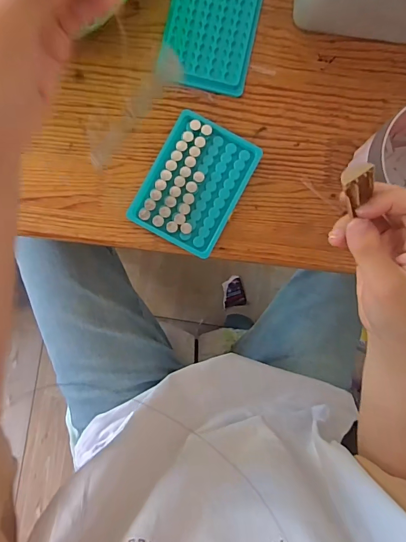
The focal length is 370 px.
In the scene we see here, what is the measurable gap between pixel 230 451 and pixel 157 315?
1.923 feet

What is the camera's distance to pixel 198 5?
394mm

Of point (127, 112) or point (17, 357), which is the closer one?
point (127, 112)

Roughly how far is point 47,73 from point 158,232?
0.717 feet

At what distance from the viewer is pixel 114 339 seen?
0.48 m

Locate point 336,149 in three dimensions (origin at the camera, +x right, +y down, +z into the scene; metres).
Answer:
(0.144, -0.131, 0.405)

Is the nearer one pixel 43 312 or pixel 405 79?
pixel 405 79

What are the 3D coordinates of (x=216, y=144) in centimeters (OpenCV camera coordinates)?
(1.4, -13.3, 39.6)

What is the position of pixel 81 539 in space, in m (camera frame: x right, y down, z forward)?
(-0.080, 0.175, 0.244)

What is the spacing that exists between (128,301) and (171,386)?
138 mm

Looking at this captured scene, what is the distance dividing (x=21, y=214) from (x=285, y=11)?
0.35 metres

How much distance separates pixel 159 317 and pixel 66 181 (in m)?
0.58

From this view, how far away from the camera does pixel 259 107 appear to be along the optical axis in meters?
0.41

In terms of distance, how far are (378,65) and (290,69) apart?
9.8 centimetres

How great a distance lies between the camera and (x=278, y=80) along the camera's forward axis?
1.329ft

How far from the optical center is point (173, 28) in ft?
1.28

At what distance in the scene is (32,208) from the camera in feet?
1.25

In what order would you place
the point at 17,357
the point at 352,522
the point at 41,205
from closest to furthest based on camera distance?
the point at 352,522 < the point at 41,205 < the point at 17,357

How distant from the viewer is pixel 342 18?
0.39 metres

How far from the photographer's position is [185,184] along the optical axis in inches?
15.21

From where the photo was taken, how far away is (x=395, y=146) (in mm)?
408

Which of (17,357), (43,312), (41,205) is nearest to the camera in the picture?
(41,205)
